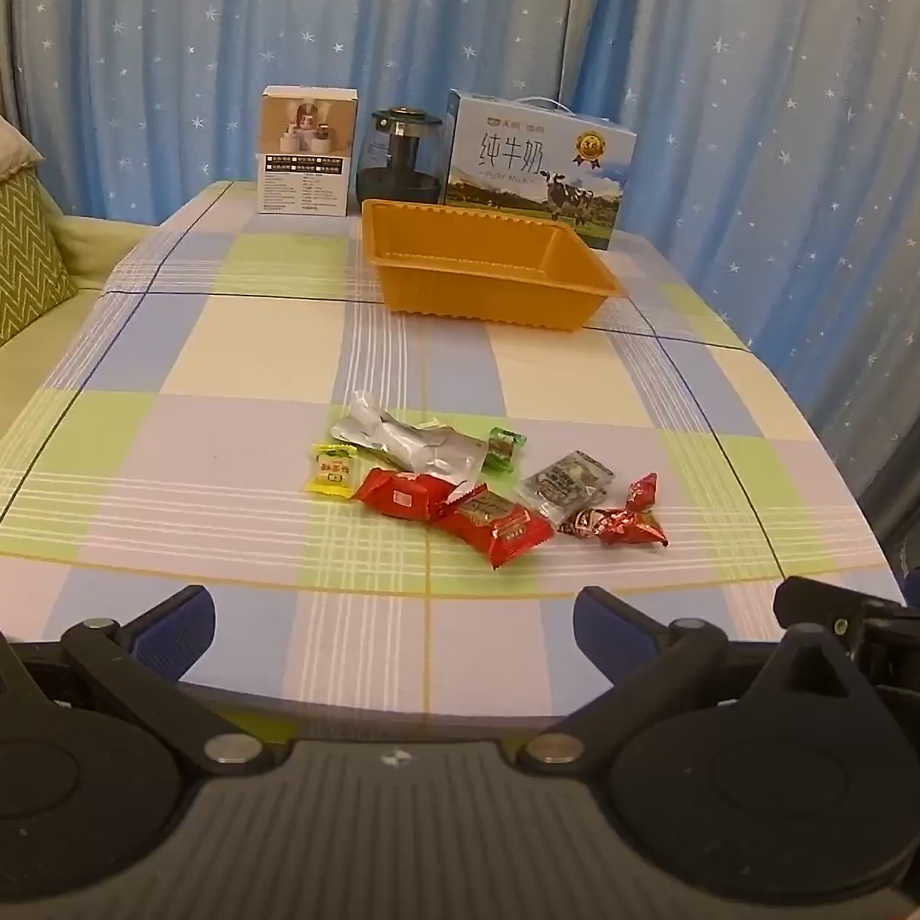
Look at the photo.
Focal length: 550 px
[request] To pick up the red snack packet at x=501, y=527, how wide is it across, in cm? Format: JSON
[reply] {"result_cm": 3.6}
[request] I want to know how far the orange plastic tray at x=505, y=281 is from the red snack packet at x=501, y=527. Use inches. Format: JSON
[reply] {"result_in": 11.1}
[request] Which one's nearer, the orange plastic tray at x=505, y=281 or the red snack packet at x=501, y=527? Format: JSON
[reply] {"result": "red snack packet"}
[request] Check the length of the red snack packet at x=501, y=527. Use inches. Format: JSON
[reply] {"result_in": 2.1}
